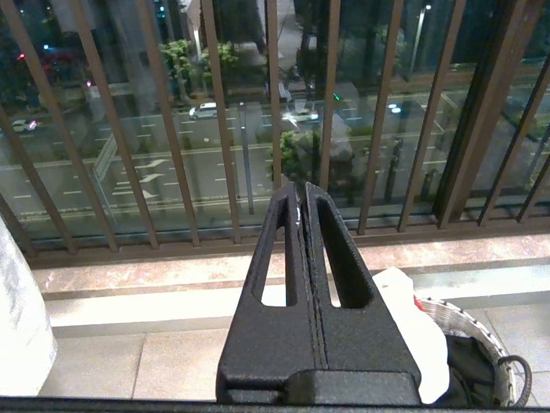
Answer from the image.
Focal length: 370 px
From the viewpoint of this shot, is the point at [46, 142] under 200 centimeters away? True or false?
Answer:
true
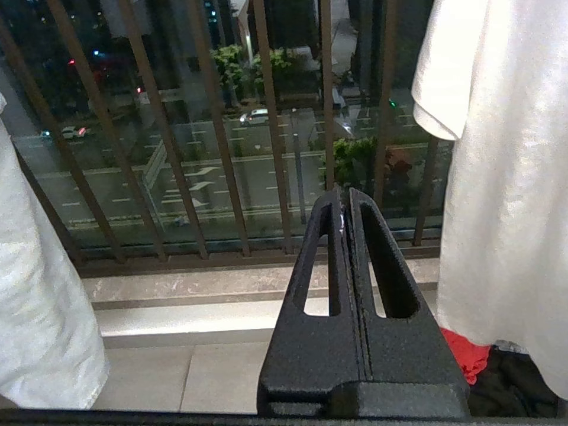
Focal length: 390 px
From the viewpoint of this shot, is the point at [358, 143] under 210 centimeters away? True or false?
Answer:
true
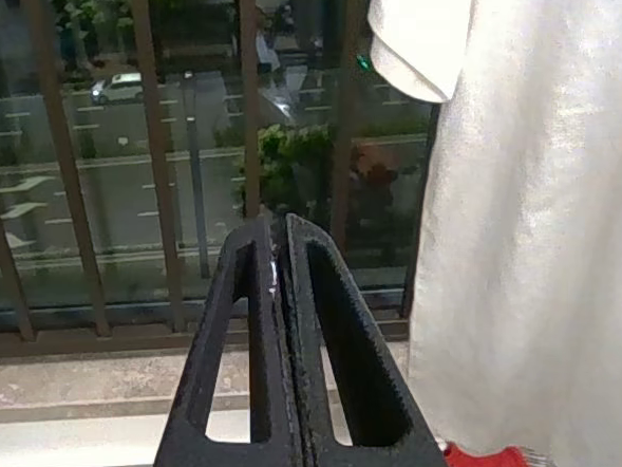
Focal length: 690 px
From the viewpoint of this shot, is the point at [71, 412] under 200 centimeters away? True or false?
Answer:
true
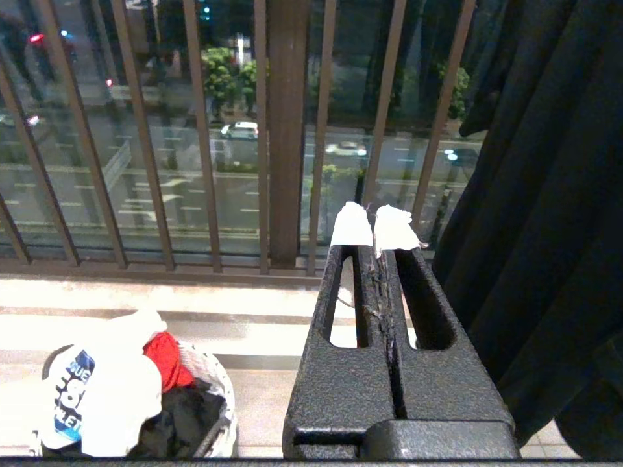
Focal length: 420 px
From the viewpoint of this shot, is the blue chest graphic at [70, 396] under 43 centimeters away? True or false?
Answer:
false
